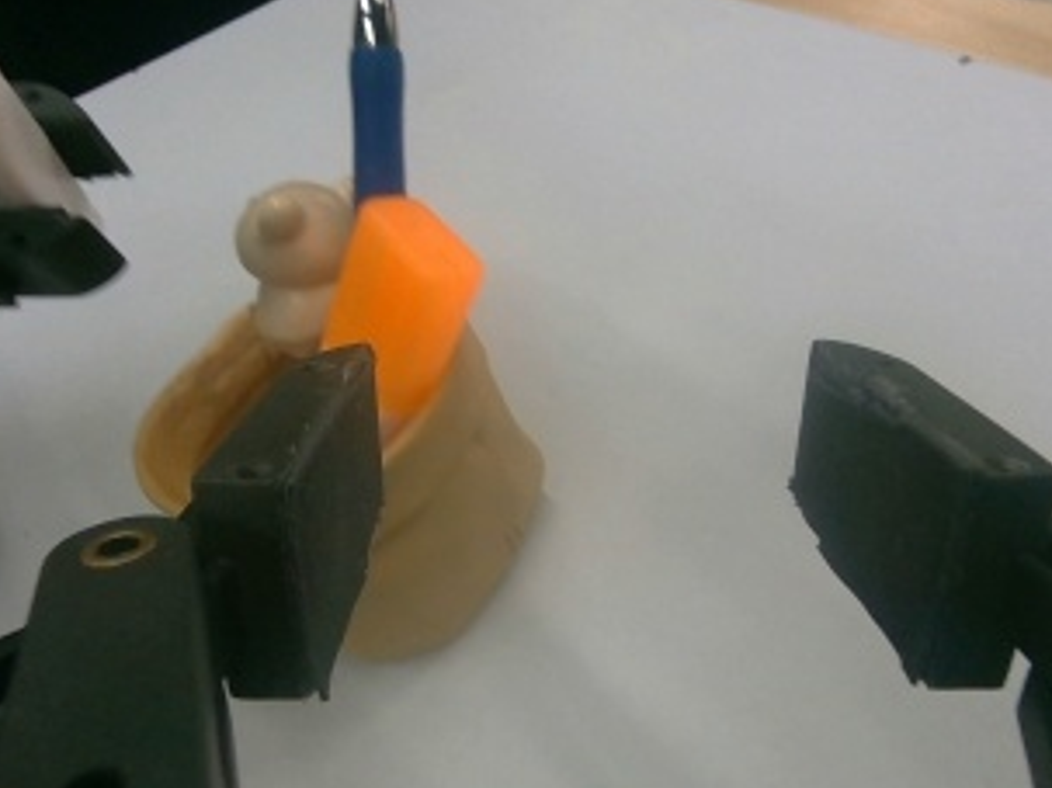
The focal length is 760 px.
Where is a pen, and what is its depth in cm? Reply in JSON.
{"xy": [376, 64], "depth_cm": 15.6}
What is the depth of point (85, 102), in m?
0.457
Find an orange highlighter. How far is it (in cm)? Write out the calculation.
Location: (411, 272)
Opposite edges: (336, 297), (461, 339)
Span in pixels = √((461 − 336)² + (339 − 297)²) = 132 px
True span ≈ 2.6 cm
Depth = focal length × true span / span in pixels = 760 × 2.6 / 132 = 15.0 cm
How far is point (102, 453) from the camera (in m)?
0.267
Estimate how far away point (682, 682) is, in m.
0.185
